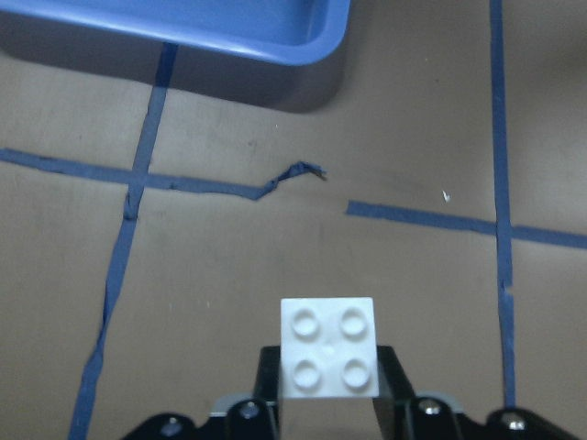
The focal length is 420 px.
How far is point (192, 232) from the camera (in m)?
0.264
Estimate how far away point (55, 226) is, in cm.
25.9
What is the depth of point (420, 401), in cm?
11.4
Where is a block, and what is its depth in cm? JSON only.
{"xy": [328, 341], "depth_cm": 14.1}
